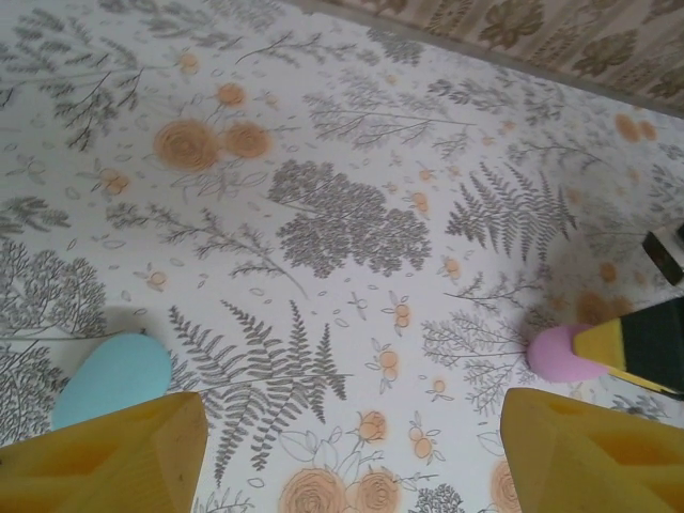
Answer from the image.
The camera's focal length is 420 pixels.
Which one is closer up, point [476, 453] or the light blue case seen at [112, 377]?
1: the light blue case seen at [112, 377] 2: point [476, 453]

1

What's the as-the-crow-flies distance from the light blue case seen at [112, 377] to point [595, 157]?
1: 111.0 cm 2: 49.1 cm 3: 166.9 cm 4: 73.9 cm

2

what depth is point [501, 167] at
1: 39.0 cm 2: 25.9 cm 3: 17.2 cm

1

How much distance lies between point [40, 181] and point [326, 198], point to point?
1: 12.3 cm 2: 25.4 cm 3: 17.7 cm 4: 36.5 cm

3

